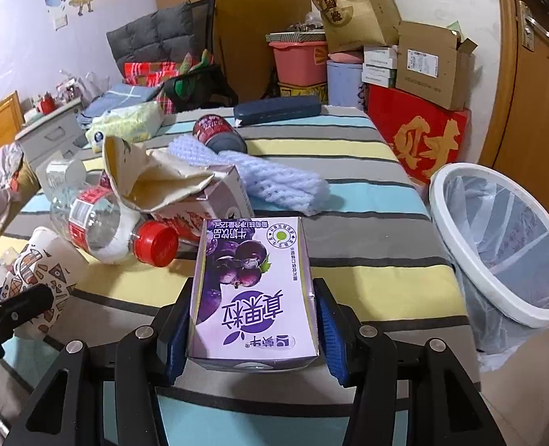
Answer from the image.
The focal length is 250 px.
For this image, determine the depth of point (347, 208). Roughly is fine. about 0.21 m
For this image, determine the depth of point (225, 202). Roughly is fine. about 0.15 m
For this image, determine the depth of point (304, 356). Roughly is fine. about 0.08 m
